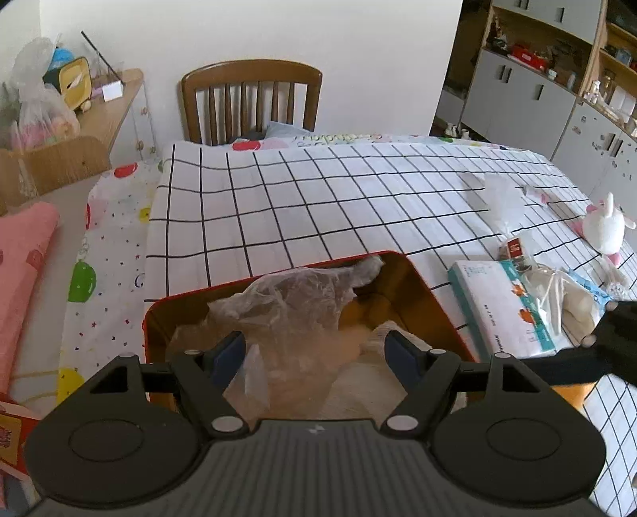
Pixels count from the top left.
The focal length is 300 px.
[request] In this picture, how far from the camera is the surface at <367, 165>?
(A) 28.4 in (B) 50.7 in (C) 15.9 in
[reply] C
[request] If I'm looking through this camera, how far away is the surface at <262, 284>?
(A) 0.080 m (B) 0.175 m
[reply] B
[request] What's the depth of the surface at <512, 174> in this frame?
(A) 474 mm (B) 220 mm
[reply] A
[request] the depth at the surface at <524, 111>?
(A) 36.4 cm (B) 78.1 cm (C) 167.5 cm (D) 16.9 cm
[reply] C
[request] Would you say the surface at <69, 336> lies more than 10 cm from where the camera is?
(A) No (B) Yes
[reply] B
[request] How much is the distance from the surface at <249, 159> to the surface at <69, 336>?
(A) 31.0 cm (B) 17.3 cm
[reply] A
